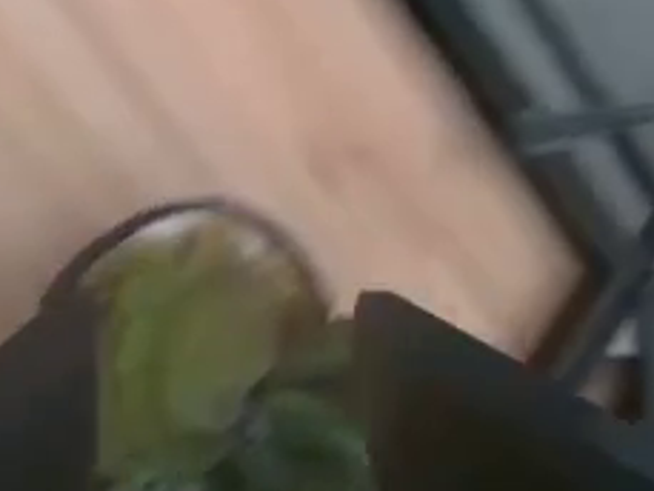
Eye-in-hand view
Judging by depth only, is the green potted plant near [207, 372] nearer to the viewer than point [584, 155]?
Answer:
yes
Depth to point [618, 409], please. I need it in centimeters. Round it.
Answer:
It's roughly 47 cm from the lens.
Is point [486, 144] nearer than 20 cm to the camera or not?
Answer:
no
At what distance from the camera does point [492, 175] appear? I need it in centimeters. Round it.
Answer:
Its depth is about 44 cm.
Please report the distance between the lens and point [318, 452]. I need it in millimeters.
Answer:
That's 254 mm.
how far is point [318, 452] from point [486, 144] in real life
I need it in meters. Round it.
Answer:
Best guess: 0.23 m.
